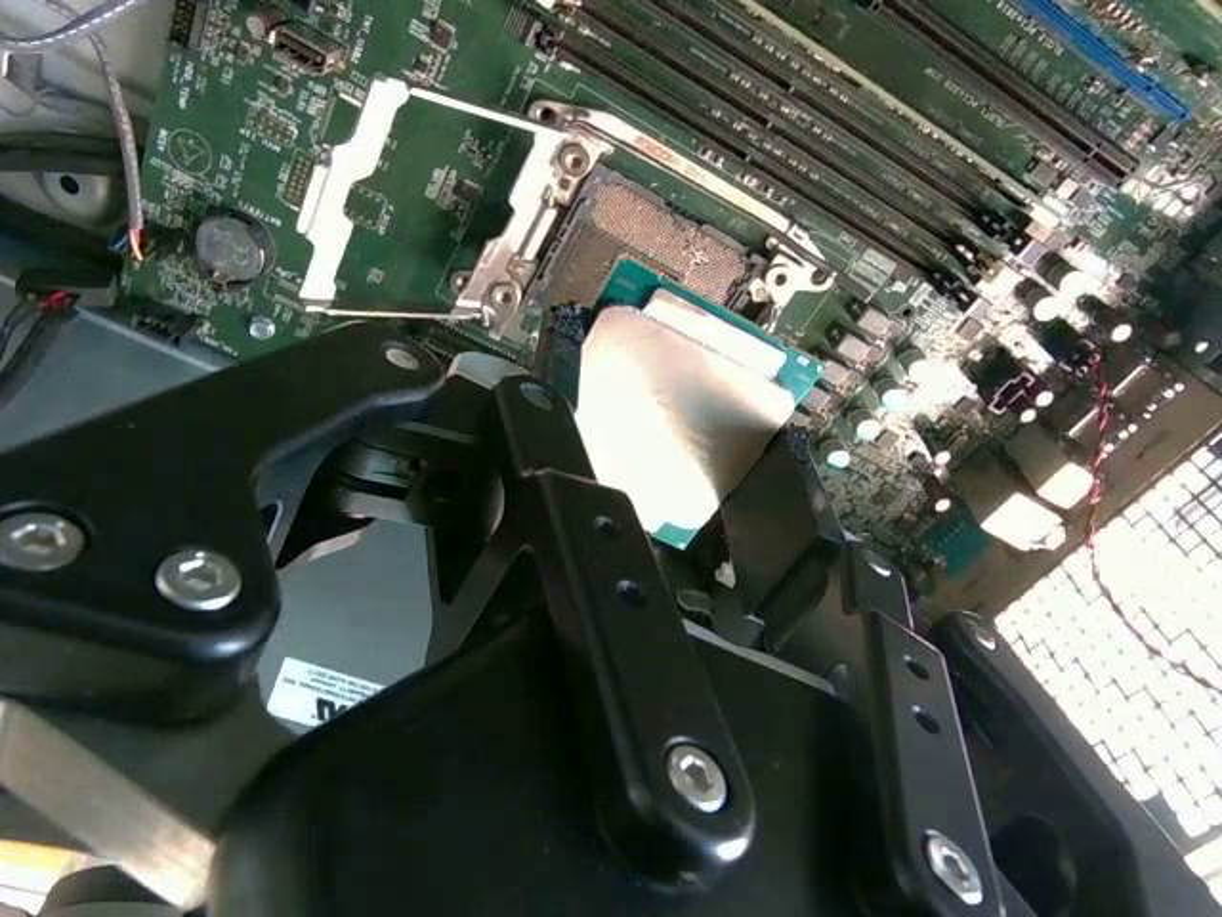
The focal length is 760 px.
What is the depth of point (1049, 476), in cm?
24.4
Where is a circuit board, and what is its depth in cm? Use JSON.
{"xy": [791, 144], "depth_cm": 20.9}
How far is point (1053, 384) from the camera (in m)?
0.247
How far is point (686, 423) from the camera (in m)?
0.150
